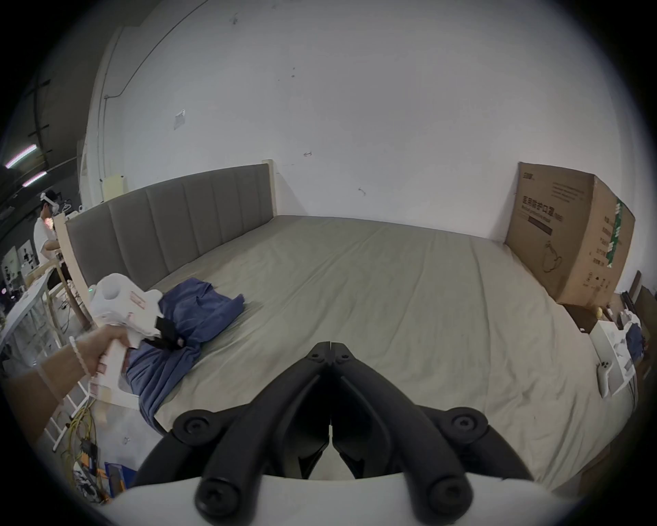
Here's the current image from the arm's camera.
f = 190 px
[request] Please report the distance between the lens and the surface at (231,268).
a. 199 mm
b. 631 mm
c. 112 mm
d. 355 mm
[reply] b
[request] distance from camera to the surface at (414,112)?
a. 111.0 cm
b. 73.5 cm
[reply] b
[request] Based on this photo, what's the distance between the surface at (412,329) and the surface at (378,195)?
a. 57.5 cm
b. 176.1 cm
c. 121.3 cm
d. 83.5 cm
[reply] d
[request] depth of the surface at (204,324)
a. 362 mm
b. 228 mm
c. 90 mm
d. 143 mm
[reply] a
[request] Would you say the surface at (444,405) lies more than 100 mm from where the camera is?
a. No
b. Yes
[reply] b
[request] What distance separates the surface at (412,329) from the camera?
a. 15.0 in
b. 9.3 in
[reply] a
